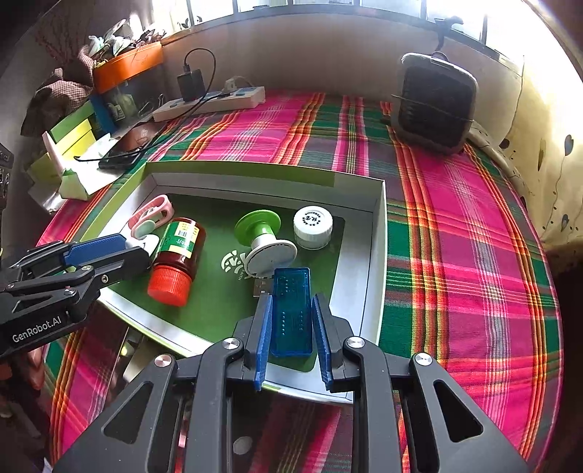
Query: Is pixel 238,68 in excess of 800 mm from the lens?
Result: no
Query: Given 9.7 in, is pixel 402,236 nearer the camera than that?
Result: yes
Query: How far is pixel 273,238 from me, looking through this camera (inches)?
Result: 5.4 in
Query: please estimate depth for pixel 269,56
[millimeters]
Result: 375 mm
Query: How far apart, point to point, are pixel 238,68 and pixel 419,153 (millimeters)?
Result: 459 mm
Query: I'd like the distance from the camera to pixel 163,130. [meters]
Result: 0.340 m
